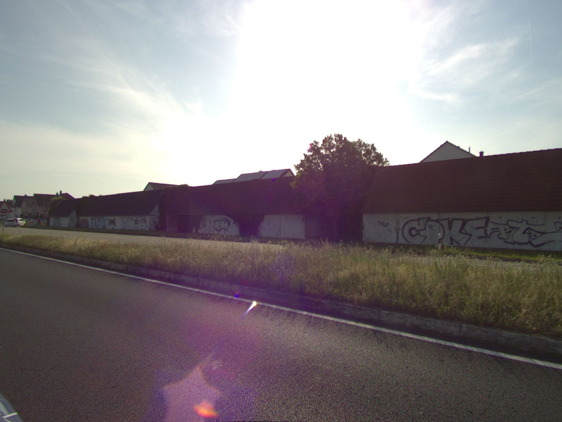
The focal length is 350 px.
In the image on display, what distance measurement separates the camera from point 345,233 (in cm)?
3385

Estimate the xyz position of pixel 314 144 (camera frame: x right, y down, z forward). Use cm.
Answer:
(305, -594, 3230)

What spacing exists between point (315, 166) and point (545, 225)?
53.3 ft

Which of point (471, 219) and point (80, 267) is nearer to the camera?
point (80, 267)

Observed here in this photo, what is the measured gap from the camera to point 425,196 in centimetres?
2741

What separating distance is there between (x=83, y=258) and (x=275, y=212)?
25.2 m

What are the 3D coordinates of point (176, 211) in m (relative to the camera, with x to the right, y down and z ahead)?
(-14.57, 0.01, 47.94)

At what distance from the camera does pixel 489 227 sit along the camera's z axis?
2412cm

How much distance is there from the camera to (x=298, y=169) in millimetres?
32152

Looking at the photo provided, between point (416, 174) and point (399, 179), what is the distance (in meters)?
1.34

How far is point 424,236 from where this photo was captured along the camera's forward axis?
2674 cm

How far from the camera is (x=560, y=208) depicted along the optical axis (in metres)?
21.7

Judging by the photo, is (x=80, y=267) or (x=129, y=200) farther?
(x=129, y=200)

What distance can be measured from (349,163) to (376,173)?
2.92 metres

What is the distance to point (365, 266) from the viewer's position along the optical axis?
6.82 m

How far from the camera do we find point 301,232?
33866 millimetres

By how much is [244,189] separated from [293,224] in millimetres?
10286

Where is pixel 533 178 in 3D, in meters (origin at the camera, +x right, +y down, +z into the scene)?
(16.43, -2.08, 23.88)

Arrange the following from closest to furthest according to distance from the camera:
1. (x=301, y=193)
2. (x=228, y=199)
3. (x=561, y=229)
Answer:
1. (x=561, y=229)
2. (x=301, y=193)
3. (x=228, y=199)

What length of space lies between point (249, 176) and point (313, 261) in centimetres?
6210

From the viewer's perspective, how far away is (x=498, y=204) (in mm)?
23828

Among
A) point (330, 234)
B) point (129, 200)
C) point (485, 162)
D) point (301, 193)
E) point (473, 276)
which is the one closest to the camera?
point (473, 276)

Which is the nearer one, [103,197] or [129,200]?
[129,200]
